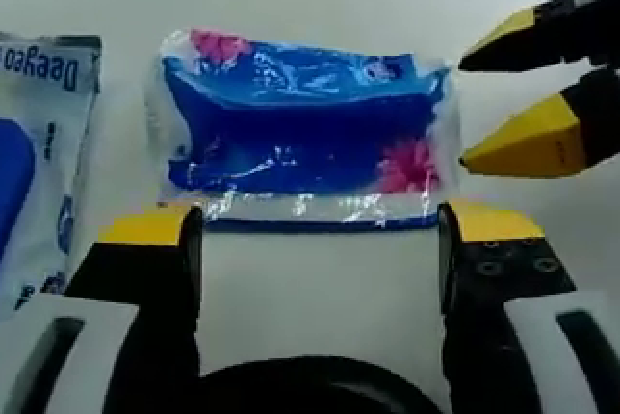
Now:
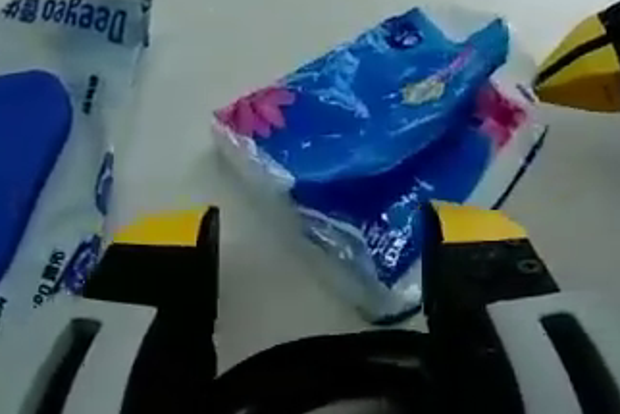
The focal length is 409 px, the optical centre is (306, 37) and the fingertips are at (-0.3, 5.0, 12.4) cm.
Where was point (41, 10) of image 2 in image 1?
[3, 60]
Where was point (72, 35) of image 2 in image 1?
[31, 84]
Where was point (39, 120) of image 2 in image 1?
[5, 165]
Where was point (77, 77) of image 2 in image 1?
[38, 125]
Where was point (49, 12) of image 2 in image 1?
[10, 62]
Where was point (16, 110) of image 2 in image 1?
out of view
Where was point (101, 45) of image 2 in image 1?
[57, 93]
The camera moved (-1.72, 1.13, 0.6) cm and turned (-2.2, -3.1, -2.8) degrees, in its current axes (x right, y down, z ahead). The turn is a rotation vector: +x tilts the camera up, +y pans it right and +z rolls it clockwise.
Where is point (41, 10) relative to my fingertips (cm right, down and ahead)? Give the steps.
In image 1: (3, 60)
Lens distortion: too large to triangulate
Depth by eye ≈ 18.7 cm
Right of the camera ≈ -14.3 cm
Down from the camera ≈ -1.5 cm
Offset = (right, down, depth) - fingertips = (-14.3, -1.5, 18.7) - (-0.3, 5.0, 12.4) = (-14.0, -6.5, 6.3) cm
Would the fingertips close on that exact spot? no
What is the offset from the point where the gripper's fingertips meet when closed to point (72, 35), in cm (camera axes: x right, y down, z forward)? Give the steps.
In image 1: (31, 84)
Lens distortion: too large to triangulate
Depth by eye ≈ 18.1 cm
Right of the camera ≈ -11.8 cm
Down from the camera ≈ -0.1 cm
Offset = (right, down, depth) - fingertips = (-11.8, -0.1, 18.1) - (-0.3, 5.0, 12.4) = (-11.5, -5.1, 5.7) cm
Would the fingertips close on that exact spot? no
